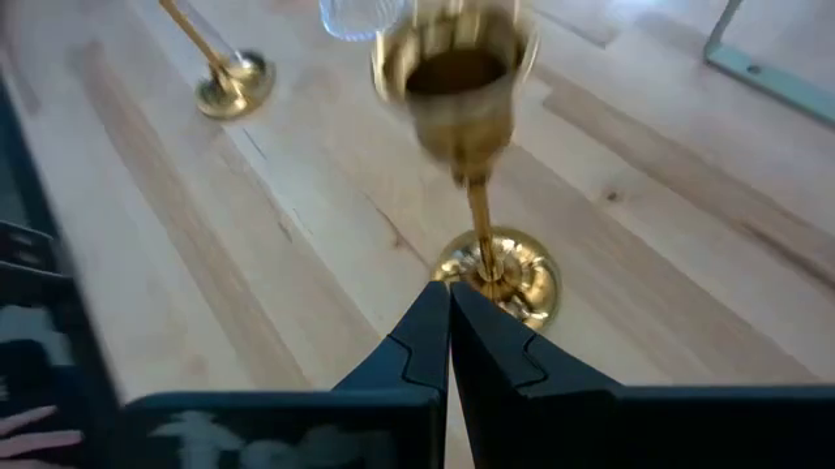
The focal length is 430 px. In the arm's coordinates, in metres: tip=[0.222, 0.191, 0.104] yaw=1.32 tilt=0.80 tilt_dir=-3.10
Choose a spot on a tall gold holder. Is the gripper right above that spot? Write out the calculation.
Tall gold holder: pixel (453, 57)
Going straight down, the gripper lands at: (501, 355)
Error right in the picture ~ 0.006 m (measured in the arm's xy plane; from this camera angle, the point appears left of the landing spot)
Error up in the picture ~ 0.060 m
Picture right, in the arm's axes = (cos(yaw), sin(yaw)) = (cos(1.32), sin(1.32)) = (0.248, 0.969)
Picture up, in the arm's axes = (-sin(yaw), cos(yaw)) = (-0.969, 0.248)
Move = error right * picture right + error up * picture up = 0.006 * (0.248, 0.969) + 0.060 * (-0.969, 0.248) = (-0.057, 0.021) m
Goal = tip + move = (0.222, 0.191) + (-0.057, 0.021) = (0.165, 0.212) m
Distance to move = sqrt((-0.057)**2 + 0.021**2) = 0.061 m
Lined up (within 0.02 m)? 0.061 >= 0.02, so no
